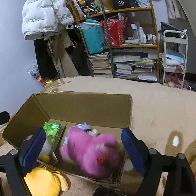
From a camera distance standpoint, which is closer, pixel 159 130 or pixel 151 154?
pixel 151 154

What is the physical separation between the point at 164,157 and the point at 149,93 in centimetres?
31.8

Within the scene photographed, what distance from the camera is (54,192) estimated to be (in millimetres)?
136

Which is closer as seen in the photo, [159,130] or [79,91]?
[159,130]

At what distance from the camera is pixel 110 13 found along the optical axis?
0.72m

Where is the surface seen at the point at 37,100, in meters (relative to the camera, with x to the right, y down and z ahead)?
(-0.162, 0.007, 0.267)

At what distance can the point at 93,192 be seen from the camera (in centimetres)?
15.9

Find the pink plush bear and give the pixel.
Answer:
[93, 152]

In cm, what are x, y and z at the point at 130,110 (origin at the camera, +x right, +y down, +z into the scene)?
(4.9, 1.9, 16.0)

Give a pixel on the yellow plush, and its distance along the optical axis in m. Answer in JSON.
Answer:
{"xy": [43, 185], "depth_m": 0.142}

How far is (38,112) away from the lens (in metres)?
0.28

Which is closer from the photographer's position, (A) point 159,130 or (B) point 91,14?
(A) point 159,130

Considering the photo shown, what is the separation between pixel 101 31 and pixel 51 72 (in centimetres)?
63.6

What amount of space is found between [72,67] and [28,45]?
23.67 inches

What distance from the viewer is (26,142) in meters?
0.07

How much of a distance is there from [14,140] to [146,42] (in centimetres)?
107.3

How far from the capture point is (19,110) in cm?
21.7

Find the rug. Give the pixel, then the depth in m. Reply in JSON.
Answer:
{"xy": [174, 109], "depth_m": 0.271}

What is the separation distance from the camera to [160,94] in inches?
13.27

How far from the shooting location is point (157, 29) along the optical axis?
64.7 centimetres
